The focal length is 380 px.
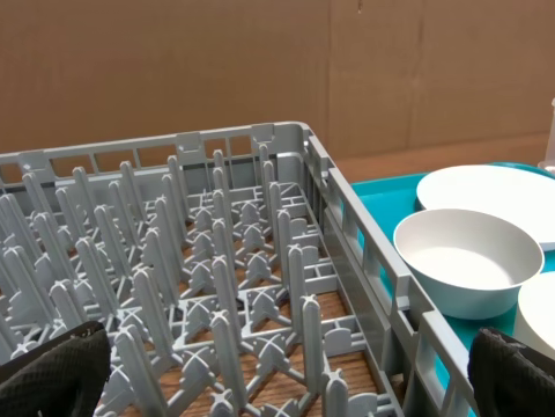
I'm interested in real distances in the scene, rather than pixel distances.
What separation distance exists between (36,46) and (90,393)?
539 millimetres

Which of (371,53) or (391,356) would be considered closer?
(391,356)

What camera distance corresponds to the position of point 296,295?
0.910 feet

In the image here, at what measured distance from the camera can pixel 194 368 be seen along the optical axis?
0.257m

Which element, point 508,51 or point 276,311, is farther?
point 508,51

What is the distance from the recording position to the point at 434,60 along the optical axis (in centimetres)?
57.5

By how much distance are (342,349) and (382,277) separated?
0.209 feet

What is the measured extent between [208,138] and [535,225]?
39.6 centimetres

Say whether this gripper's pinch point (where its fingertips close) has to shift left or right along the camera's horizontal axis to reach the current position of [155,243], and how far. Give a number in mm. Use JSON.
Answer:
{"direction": "left", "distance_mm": 98}

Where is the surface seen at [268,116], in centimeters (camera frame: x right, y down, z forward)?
(-1.3, -14.0, 57.4)

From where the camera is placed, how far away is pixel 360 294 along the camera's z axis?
0.944ft

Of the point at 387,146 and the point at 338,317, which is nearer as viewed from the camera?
the point at 338,317

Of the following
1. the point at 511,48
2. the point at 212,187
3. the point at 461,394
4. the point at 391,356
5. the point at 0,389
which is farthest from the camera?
the point at 511,48

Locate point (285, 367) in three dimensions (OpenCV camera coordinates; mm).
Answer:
(6, 113, 267)

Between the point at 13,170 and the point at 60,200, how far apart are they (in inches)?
4.98

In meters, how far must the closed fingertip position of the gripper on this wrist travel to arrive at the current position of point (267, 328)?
0.225

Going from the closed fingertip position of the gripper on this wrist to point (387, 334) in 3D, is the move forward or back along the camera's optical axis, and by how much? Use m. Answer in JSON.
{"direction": "forward", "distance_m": 0.145}

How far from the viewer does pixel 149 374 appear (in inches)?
8.83

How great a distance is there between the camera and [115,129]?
21.59 inches

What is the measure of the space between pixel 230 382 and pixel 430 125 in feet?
1.787

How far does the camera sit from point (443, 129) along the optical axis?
2.083 ft

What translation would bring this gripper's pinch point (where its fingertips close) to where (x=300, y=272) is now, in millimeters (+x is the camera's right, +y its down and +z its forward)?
(14, 11, 171)

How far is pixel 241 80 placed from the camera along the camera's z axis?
0.543 m

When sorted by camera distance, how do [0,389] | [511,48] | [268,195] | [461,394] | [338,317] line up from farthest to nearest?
[511,48]
[268,195]
[338,317]
[461,394]
[0,389]

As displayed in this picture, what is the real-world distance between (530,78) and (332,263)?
1.733 feet

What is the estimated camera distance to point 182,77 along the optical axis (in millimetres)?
528

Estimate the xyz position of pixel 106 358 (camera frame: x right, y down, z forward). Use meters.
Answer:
(-0.043, 0.038, 0.096)
